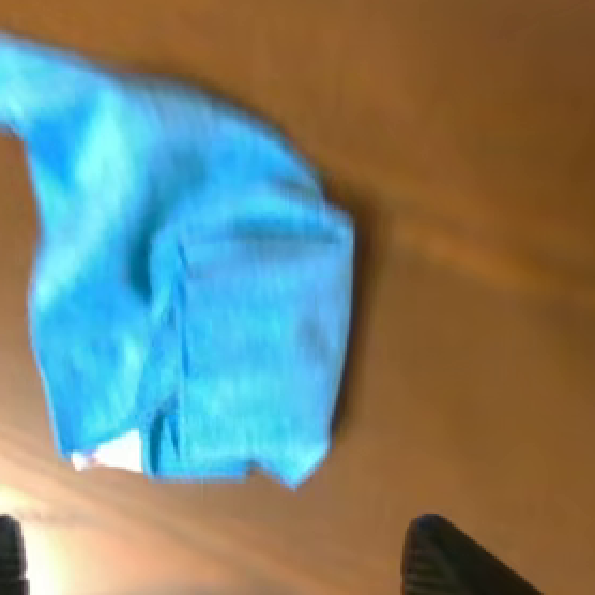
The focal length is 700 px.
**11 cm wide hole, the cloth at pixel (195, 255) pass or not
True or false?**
false

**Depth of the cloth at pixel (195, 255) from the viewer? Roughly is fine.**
Roughly 35 cm from the viewpoint.

